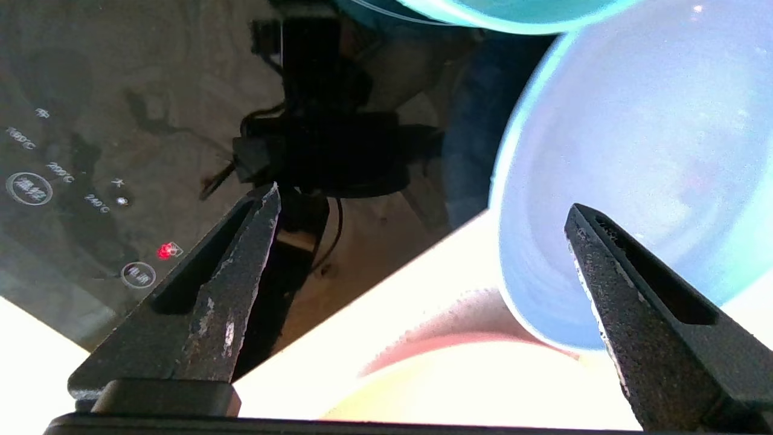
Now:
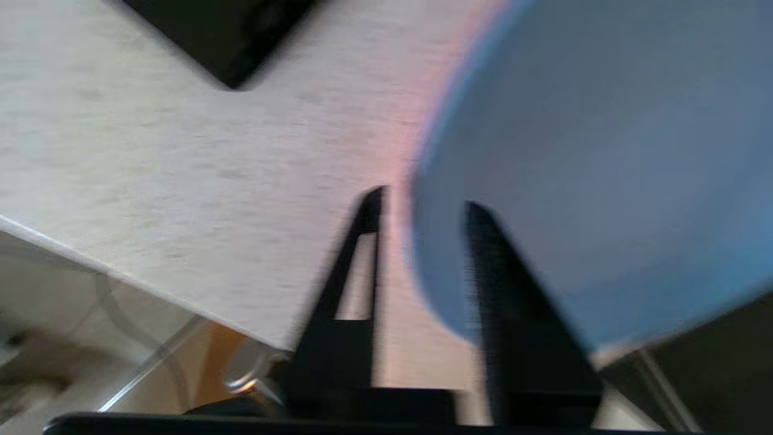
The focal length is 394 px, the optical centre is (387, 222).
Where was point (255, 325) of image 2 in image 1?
out of view
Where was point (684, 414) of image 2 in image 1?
out of view
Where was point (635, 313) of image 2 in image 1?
out of view
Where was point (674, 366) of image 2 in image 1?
out of view
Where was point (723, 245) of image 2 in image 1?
out of view
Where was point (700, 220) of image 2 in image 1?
out of view
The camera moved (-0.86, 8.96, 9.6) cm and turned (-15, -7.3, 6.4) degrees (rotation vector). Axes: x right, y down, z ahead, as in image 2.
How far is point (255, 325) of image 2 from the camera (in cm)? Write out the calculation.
Match in image 1: out of view, so can't triangulate
Depth by eye ≈ 20.6 cm
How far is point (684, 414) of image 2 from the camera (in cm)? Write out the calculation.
Match in image 1: out of view, so can't triangulate
Depth by eye ≈ 60.3 cm
